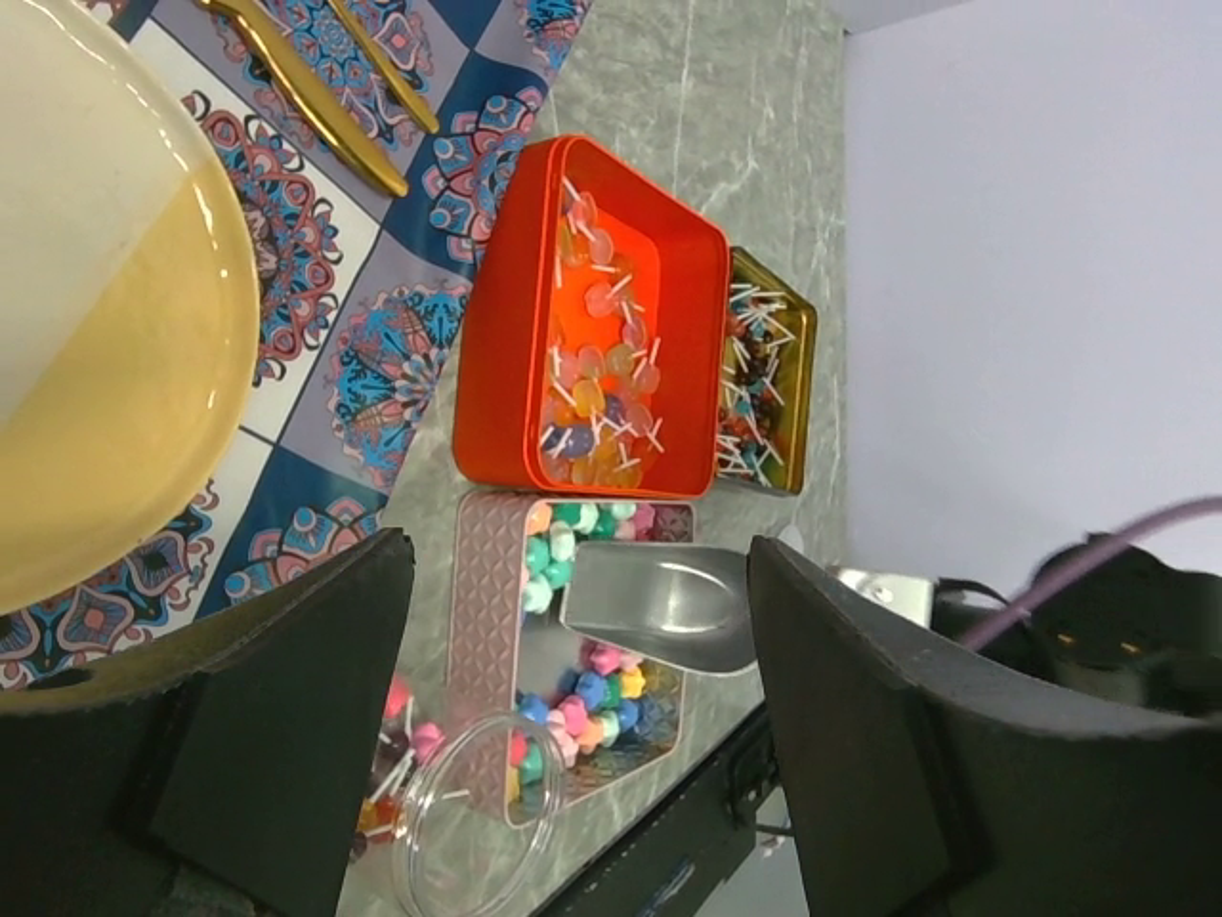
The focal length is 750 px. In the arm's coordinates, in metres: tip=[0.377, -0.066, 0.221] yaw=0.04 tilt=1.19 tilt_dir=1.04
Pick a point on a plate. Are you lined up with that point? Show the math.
Plate: at (128, 306)
Where the gripper would land, going straight down: (152, 511)
Error right in the image ≈ -0.010 m
Error up in the image ≈ 0.071 m
Image right, in the arm's axes = (cos(yaw), sin(yaw)) = (cos(0.04), sin(0.04)) = (0.999, 0.040)
Image up, in the arm's axes = (-sin(yaw), cos(yaw)) = (-0.040, 0.999)
Move = error right · image right + error up · image up = -0.010 · (0.999, 0.040) + 0.071 · (-0.040, 0.999) = (-0.013, 0.071) m
Target = tip + move = (0.377, -0.066) + (-0.013, 0.071) = (0.364, 0.005) m
Length of the move = √((-0.013)² + 0.071²) = 0.072 m
Lined up (within 0.02 m)? 0.072 ≥ 0.02, so no
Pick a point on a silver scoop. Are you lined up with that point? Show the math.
Silver scoop: at (669, 602)
Where the gripper would land, going straight down: (152, 511)
Error right in the image ≈ 0.304 m
Error up in the image ≈ -0.069 m
Image right, in the arm's axes = (cos(yaw), sin(yaw)) = (cos(0.04), sin(0.04)) = (0.999, 0.040)
Image up, in the arm's axes = (-sin(yaw), cos(yaw)) = (-0.040, 0.999)
Move = error right · image right + error up · image up = 0.304 · (0.999, 0.040) + (-0.069) · (-0.040, 0.999) = (0.306, -0.057) m
Target = tip + move = (0.377, -0.066) + (0.306, -0.057) = (0.683, -0.123) m
Length of the move = √(0.306² + (-0.057)²) = 0.311 m
Lined up (within 0.02 m)? 0.311 ≥ 0.02, so no
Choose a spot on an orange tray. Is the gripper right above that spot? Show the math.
Orange tray: at (676, 249)
Where the gripper would land, going straight down: (152, 511)
Error right in the image ≈ 0.333 m
Error up in the image ≈ 0.174 m
Image right, in the arm's axes = (cos(yaw), sin(yaw)) = (cos(0.04), sin(0.04)) = (0.999, 0.040)
Image up, in the arm's axes = (-sin(yaw), cos(yaw)) = (-0.040, 0.999)
Move = error right · image right + error up · image up = 0.333 · (0.999, 0.040) + 0.174 · (-0.040, 0.999) = (0.326, 0.187) m
Target = tip + move = (0.377, -0.066) + (0.326, 0.187) = (0.703, 0.121) m
Length of the move = √(0.326² + 0.187²) = 0.376 m
Lined up (within 0.02 m)? 0.376 ≥ 0.02, so no
